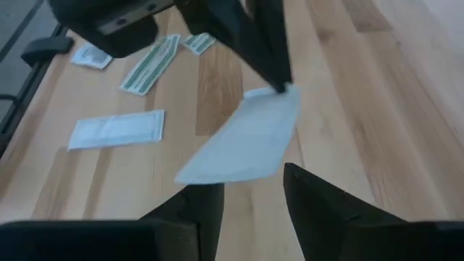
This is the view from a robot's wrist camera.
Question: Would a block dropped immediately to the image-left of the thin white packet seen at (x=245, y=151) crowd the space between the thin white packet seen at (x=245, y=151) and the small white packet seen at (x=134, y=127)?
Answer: yes

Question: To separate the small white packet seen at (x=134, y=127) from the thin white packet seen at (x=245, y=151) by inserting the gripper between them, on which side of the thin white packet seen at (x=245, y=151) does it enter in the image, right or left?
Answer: left

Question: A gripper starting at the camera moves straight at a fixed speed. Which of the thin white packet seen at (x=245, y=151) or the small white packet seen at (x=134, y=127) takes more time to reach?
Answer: the small white packet

